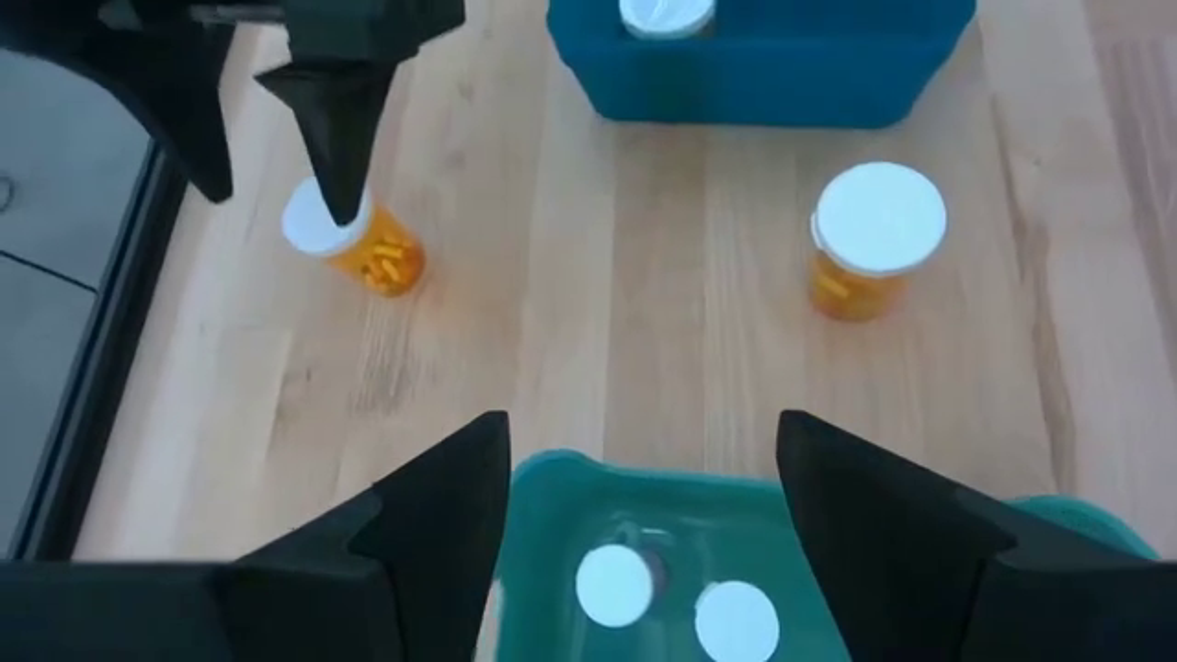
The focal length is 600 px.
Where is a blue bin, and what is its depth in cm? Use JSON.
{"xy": [802, 63], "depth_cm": 25.9}
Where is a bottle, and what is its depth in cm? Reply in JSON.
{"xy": [370, 247], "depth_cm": 29.1}
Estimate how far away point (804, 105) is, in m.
0.289
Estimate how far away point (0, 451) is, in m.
1.480
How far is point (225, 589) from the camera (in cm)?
3.7
